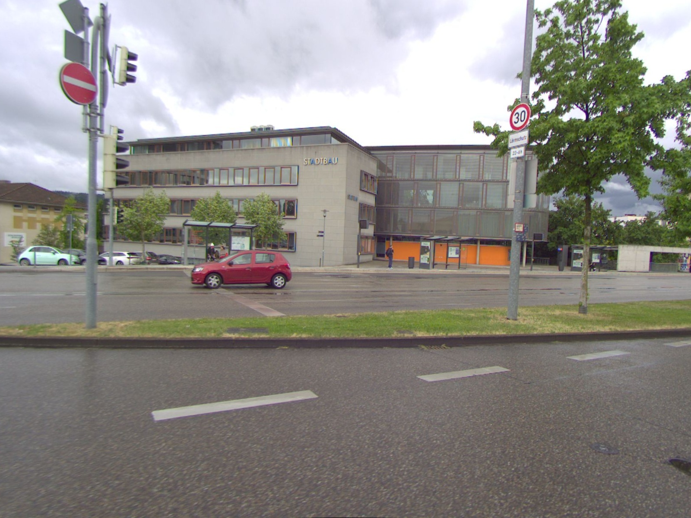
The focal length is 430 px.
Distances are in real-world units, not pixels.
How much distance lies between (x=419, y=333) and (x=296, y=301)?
5.46 m

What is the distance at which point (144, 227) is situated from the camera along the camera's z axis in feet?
98.3

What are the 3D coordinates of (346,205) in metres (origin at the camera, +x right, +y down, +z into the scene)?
(0.13, -5.02, 41.69)

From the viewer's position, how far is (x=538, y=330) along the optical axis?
26.8 ft

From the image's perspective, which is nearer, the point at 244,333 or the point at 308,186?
the point at 244,333

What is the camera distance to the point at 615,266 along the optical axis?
2009 inches

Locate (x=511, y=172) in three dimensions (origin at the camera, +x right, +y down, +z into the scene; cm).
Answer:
(396, -197, 1010)

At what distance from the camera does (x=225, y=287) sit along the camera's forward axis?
16640mm

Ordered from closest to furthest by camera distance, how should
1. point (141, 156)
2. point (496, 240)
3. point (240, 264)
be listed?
point (240, 264)
point (141, 156)
point (496, 240)

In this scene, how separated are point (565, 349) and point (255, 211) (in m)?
29.4

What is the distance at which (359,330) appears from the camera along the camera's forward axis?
762cm

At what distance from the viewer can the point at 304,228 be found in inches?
1676

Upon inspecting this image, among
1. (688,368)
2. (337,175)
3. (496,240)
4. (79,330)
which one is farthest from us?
(496,240)

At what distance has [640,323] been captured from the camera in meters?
9.34

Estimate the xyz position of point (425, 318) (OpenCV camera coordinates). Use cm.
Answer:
(175, 124, 924)

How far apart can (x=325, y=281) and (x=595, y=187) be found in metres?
12.6

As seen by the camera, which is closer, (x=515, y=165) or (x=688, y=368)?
(x=688, y=368)

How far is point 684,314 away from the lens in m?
11.2

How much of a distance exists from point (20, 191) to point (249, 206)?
5409 cm

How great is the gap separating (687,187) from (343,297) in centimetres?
1207

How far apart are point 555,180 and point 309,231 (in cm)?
3230

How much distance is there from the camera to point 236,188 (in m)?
45.6
